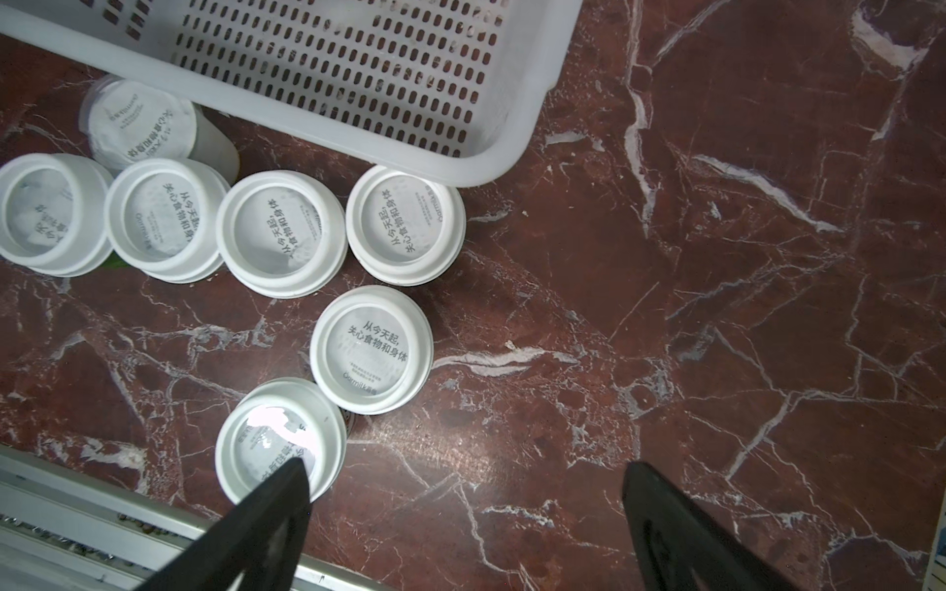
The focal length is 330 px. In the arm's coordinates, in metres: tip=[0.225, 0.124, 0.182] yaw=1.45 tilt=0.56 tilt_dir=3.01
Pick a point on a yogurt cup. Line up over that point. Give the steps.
Yogurt cup: pixel (405, 214)
Going straight down, the gripper lands at: (465, 380)
Gap right in the image ≈ -0.038 m
Gap up in the image ≈ 0.104 m
Image right, in the arm's axes = (cos(yaw), sin(yaw)) = (cos(1.45), sin(1.45)) = (0.121, 0.993)
Image up, in the arm's axes = (-sin(yaw), cos(yaw)) = (-0.993, 0.121)
Move = gap right * image right + gap up * image up = -0.038 * (0.121, 0.993) + 0.104 * (-0.993, 0.121) = (-0.108, -0.025) m
Target = tip + move = (0.225, 0.124) + (-0.108, -0.025) = (0.117, 0.099) m
Length of the move = sqrt((-0.108)^2 + (-0.025)^2) = 0.111 m
Lined up already (within 0.02 m)? 0.111 >= 0.02, so no
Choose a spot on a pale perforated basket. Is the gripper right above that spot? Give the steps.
Pale perforated basket: pixel (415, 84)
Going straight down, the gripper lands at: (465, 380)
Gap right in the image ≈ -0.042 m
Gap up in the image ≈ 0.224 m
Image right, in the arm's axes = (cos(yaw), sin(yaw)) = (cos(1.45), sin(1.45)) = (0.121, 0.993)
Image up, in the arm's axes = (-sin(yaw), cos(yaw)) = (-0.993, 0.121)
Move = gap right * image right + gap up * image up = -0.042 * (0.121, 0.993) + 0.224 * (-0.993, 0.121) = (-0.228, -0.015) m
Target = tip + move = (0.225, 0.124) + (-0.228, -0.015) = (-0.003, 0.109) m
Length of the move = sqrt((-0.228)^2 + (-0.015)^2) = 0.228 m
Lined up (within 0.02 m)? 0.228 >= 0.02, so no
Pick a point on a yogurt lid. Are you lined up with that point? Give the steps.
Yogurt lid: pixel (372, 337)
Going straight down, the gripper lands at: (465, 380)
Gap right in the image ≈ -0.057 m
Gap up in the image ≈ 0.034 m
Image right, in the arm's axes = (cos(yaw), sin(yaw)) = (cos(1.45), sin(1.45)) = (0.121, 0.993)
Image up, in the arm's axes = (-sin(yaw), cos(yaw)) = (-0.993, 0.121)
Move = gap right * image right + gap up * image up = -0.057 * (0.121, 0.993) + 0.034 * (-0.993, 0.121) = (-0.041, -0.052) m
Target = tip + move = (0.225, 0.124) + (-0.041, -0.052) = (0.184, 0.072) m
Length of the move = sqrt((-0.041)^2 + (-0.052)^2) = 0.066 m
Lined up (within 0.02 m)? 0.066 >= 0.02, so no
